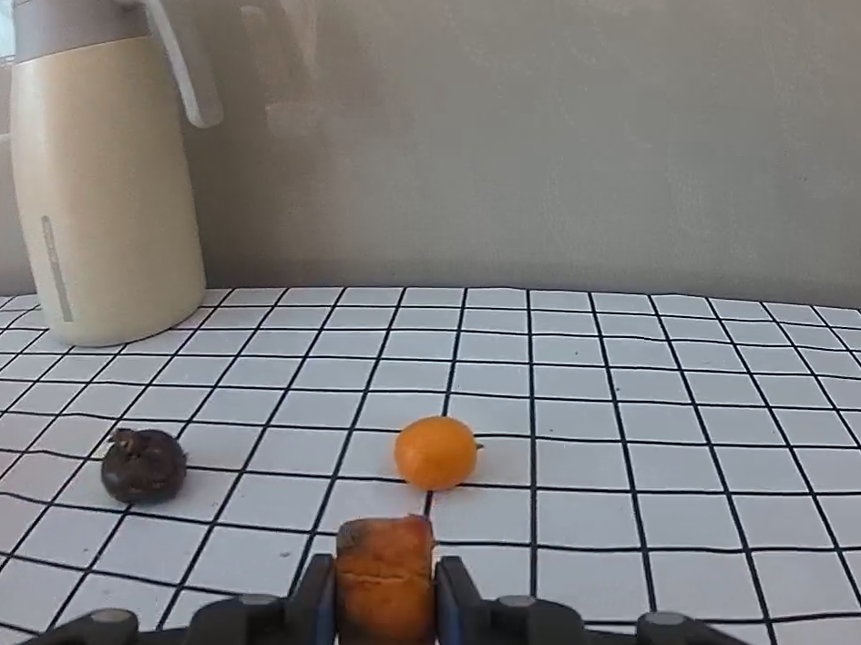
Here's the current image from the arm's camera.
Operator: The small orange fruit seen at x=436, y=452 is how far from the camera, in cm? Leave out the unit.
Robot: 29.4
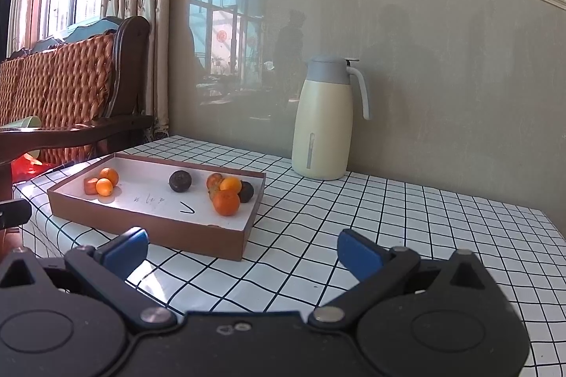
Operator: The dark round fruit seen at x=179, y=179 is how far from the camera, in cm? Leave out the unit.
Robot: 53.6
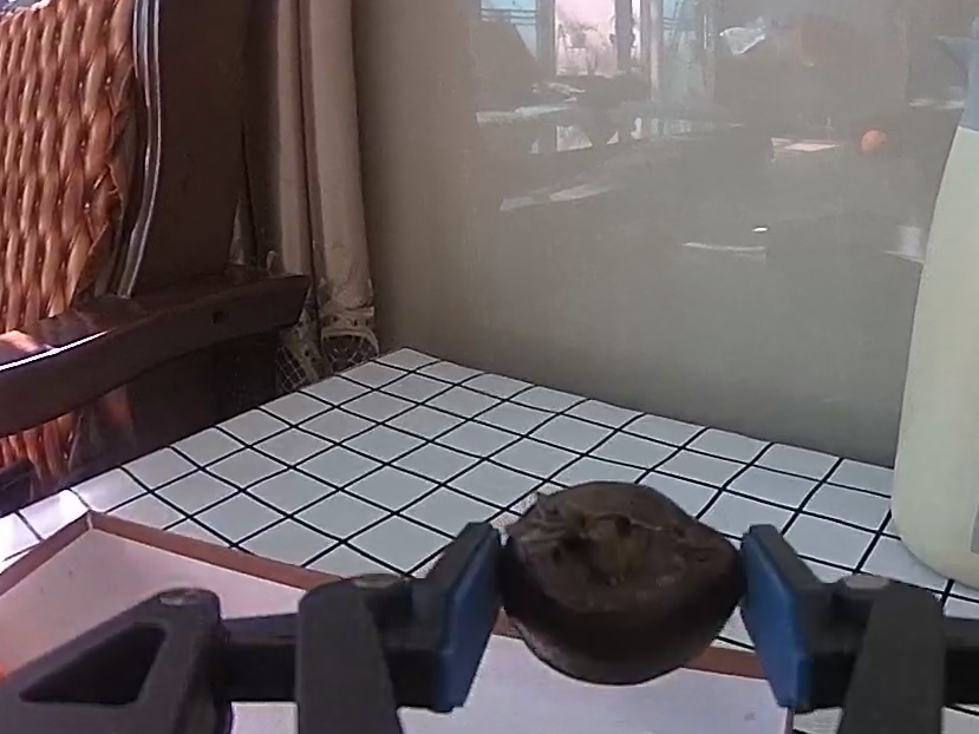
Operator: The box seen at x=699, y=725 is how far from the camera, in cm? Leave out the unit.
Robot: 30.0
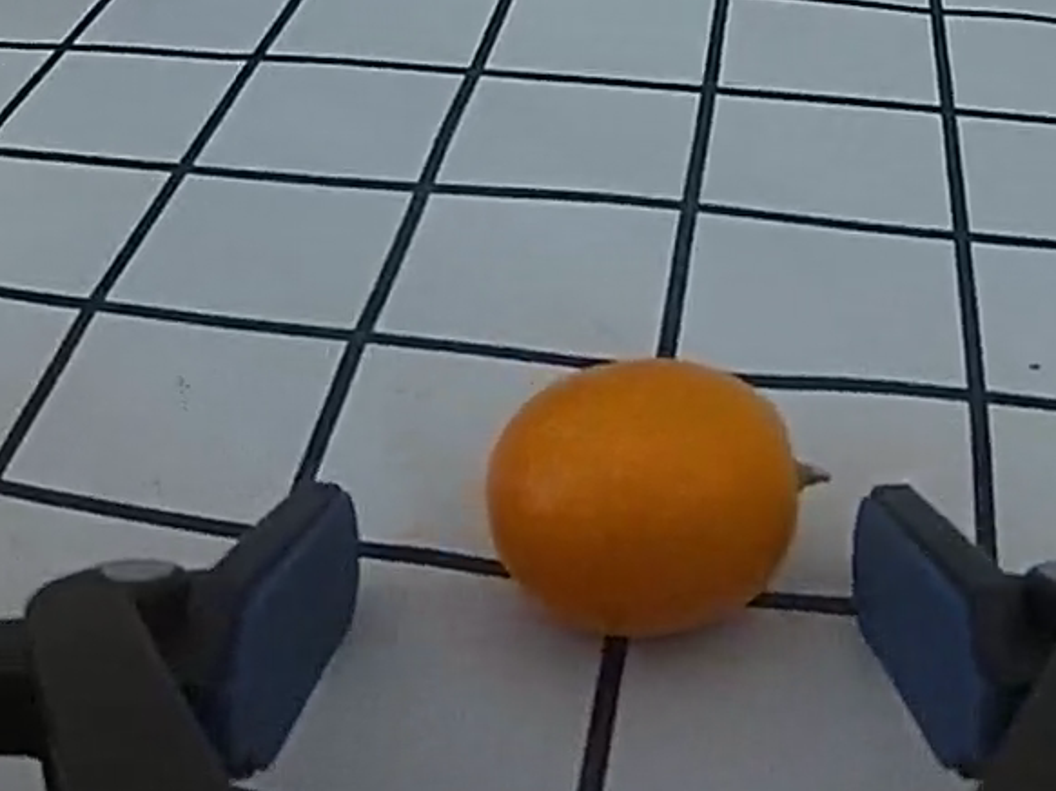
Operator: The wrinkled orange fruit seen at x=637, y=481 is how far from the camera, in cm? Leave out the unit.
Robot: 14.7
